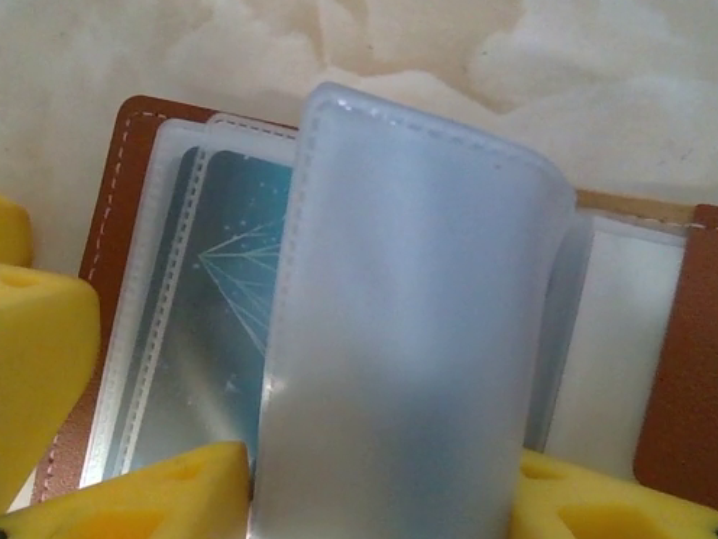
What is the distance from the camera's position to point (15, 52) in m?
0.123

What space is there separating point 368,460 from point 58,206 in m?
0.090

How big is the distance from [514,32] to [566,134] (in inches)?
0.81

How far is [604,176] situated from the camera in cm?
9.6

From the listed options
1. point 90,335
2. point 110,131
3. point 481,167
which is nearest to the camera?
point 481,167

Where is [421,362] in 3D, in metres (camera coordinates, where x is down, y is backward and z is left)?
(0.010, -0.063, -0.007)

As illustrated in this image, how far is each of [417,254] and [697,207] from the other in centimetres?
5.8

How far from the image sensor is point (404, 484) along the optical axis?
0.066 m

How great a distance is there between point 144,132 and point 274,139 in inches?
1.08

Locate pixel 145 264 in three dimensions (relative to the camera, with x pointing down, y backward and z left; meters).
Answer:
(-0.001, -0.098, 0.037)

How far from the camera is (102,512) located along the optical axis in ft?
0.229

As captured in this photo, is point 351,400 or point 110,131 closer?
point 351,400

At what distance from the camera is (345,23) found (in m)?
0.107

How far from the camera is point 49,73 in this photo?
12.1 cm

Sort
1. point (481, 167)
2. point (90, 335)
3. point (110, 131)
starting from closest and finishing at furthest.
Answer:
point (481, 167)
point (90, 335)
point (110, 131)

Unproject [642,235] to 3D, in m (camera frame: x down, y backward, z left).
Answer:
(-0.006, -0.094, -0.047)

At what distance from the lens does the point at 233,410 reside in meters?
0.089

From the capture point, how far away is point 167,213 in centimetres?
9.7

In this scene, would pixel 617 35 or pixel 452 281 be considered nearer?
pixel 452 281

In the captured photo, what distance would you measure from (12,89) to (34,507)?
94 millimetres

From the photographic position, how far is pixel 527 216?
0.207ft

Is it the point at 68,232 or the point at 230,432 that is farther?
the point at 68,232

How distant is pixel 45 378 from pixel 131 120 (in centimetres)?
5.1
